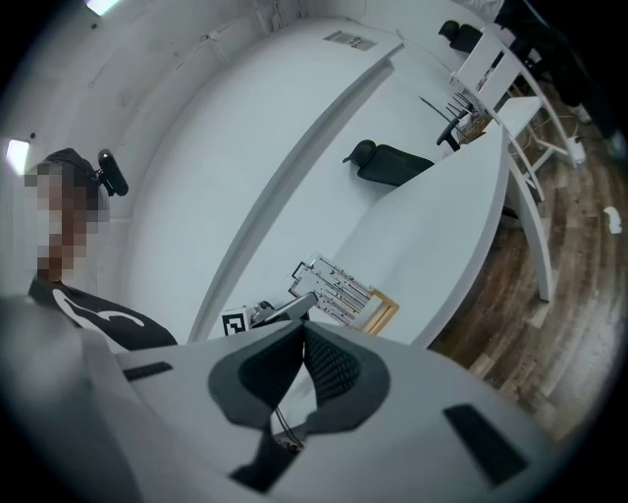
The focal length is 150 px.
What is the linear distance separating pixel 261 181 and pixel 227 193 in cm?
28.8

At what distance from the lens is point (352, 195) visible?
1.050 meters

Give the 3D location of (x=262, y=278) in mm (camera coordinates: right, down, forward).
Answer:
(-401, 228, 1161)

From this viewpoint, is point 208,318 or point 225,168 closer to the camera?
point 225,168

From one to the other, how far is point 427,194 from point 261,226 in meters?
1.058

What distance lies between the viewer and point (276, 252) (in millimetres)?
1134

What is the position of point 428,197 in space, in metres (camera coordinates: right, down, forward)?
(0.352, -0.159, 0.369)

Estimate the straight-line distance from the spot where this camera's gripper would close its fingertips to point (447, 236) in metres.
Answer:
0.304

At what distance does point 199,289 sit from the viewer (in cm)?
107.4

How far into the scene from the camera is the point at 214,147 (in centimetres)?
95.4

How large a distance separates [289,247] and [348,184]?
65.2 cm

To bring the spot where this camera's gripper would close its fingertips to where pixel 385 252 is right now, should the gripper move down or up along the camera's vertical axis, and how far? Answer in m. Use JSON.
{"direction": "up", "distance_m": 0.045}

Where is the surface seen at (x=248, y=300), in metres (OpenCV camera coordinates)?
(-0.543, 0.428, 1.188)

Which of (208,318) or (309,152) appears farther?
(208,318)

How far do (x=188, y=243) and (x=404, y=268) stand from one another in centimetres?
145.8

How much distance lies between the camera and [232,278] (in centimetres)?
118.0

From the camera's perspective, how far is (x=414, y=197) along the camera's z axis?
0.459 meters

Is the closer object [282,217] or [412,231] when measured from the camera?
[412,231]

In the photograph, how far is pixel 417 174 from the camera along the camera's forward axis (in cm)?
74.6

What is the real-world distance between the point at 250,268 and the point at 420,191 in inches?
47.19

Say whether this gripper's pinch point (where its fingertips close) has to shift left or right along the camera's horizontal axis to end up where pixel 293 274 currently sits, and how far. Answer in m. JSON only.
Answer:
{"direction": "left", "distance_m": 0.133}

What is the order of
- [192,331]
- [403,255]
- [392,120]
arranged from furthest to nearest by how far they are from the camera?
[192,331] → [392,120] → [403,255]

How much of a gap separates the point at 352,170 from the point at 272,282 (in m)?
1.076

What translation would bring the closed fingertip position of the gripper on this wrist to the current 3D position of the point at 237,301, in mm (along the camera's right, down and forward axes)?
(-646, 395, 1090)

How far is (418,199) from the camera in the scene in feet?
1.398

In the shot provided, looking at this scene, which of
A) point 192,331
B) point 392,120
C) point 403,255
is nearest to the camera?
point 403,255

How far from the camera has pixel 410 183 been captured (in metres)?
0.566
